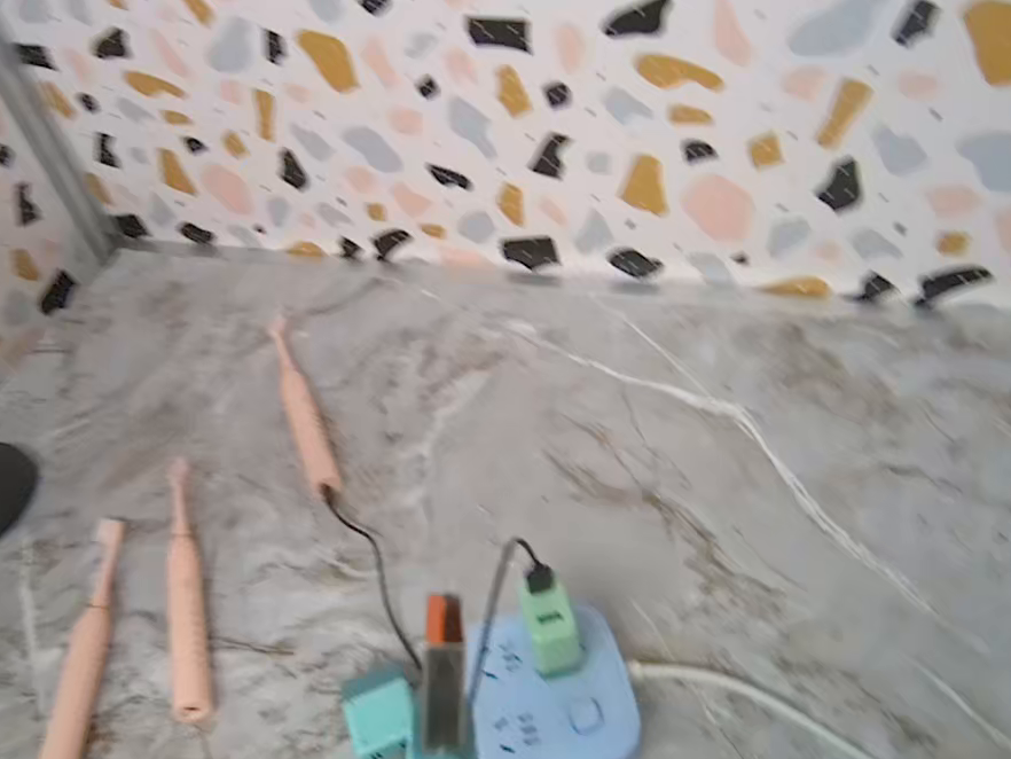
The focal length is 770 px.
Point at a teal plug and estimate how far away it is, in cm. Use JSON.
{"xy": [546, 609], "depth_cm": 41.7}
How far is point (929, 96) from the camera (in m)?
0.53
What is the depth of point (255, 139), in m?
0.76
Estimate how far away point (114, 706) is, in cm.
51.8
